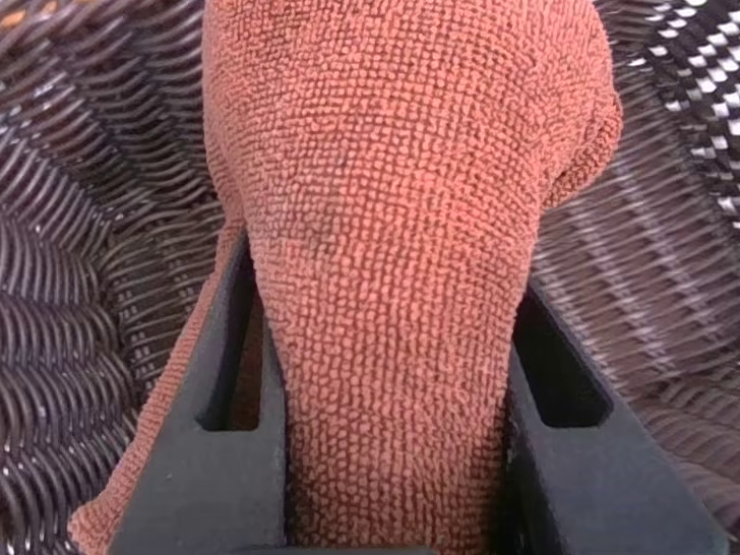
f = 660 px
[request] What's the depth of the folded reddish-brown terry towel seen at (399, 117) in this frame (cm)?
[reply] 7.8 centimetres.
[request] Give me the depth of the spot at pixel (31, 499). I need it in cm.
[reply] 15.8 centimetres.
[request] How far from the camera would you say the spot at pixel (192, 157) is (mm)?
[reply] 222 millimetres.
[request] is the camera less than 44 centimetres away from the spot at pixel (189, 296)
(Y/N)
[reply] Y.
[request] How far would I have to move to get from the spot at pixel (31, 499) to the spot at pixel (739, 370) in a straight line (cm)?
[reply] 22.8 centimetres.
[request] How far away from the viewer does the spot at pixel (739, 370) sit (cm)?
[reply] 23.9 centimetres.
